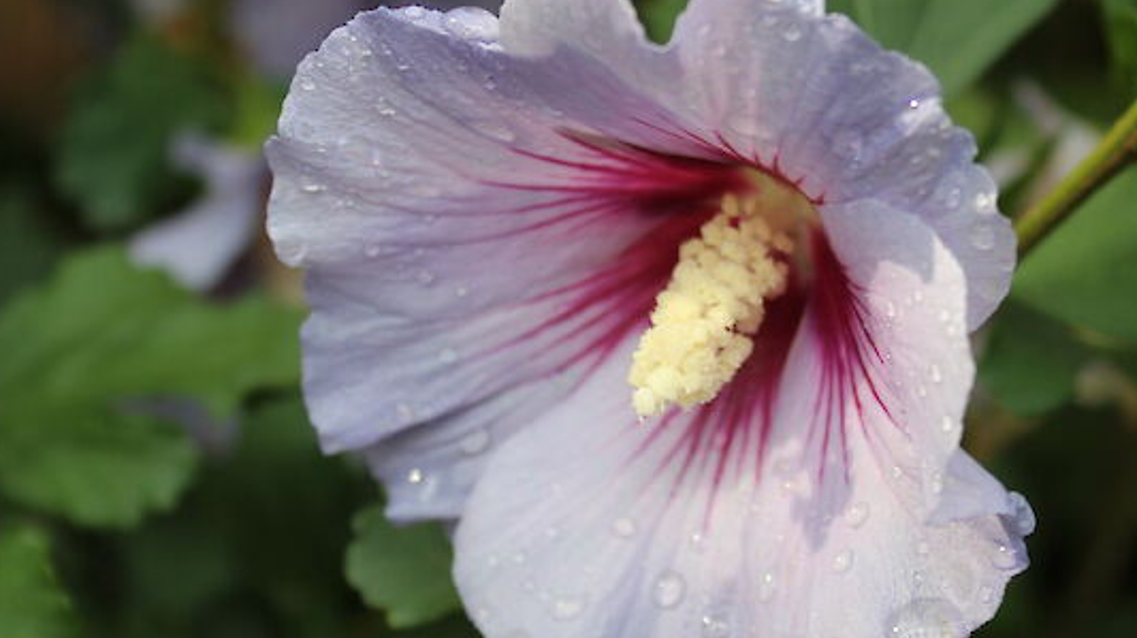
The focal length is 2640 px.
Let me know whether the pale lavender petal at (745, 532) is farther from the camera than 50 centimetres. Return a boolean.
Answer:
False
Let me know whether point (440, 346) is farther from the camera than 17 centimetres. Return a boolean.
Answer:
True
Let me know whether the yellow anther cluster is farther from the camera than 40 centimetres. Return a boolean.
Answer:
False
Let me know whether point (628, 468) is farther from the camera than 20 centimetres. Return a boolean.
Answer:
True
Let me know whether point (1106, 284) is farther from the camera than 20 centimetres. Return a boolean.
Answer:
True
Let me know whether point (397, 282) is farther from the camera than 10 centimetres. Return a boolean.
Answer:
True
